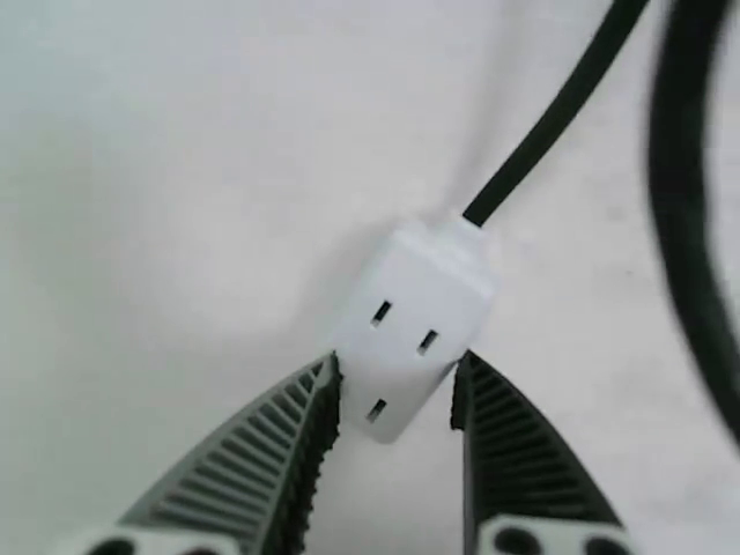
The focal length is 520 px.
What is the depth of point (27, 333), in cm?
15.6
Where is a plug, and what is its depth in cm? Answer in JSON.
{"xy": [417, 306], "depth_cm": 12.3}
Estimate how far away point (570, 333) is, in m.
0.14
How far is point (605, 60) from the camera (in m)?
0.11
